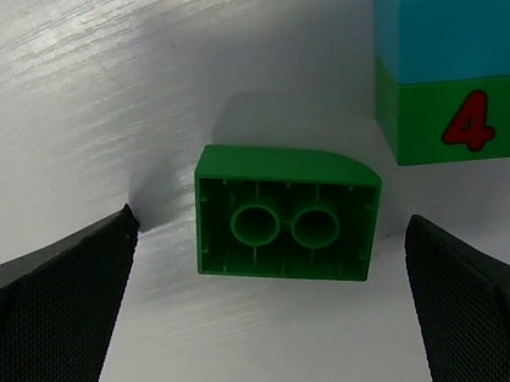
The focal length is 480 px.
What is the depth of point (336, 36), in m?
0.127
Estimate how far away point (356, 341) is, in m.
0.172
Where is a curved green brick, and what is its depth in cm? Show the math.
Pixel: (286, 211)
Edges: (195, 208), (376, 218)
Span in pixels = √((376 - 195)² + (218 - 208)²) = 181 px
True span ≈ 4.7 cm
Depth = focal length × true span / span in pixels = 480 × 4.7 / 181 = 12.5 cm
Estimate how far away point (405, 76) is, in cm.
10.0
